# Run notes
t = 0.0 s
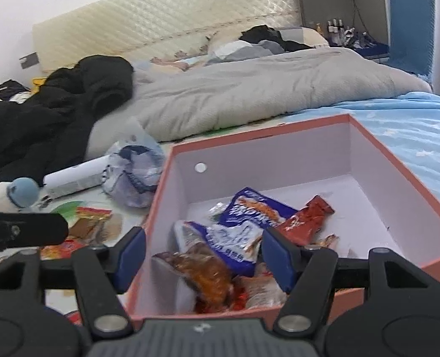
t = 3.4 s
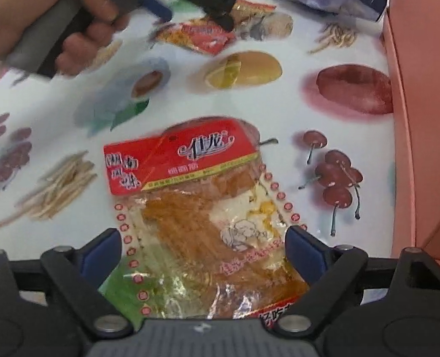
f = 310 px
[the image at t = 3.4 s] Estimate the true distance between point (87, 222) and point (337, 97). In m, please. 0.219 metres
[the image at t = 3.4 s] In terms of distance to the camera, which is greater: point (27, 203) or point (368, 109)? Point (368, 109)
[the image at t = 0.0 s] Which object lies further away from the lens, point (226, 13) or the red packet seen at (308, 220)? Point (226, 13)
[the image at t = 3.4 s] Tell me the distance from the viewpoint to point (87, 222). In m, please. 0.188 metres
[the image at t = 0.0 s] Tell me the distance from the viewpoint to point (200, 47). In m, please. 1.857 metres
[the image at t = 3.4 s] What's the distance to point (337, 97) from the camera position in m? 0.251 metres
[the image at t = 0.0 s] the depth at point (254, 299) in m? 0.313 metres
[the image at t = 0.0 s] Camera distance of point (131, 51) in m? 1.832 metres
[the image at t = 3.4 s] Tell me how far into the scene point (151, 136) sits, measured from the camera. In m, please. 0.239 metres
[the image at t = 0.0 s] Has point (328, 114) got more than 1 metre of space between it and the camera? No
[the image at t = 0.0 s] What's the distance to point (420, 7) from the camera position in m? 1.178 metres
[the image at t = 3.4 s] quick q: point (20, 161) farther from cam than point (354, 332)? Yes
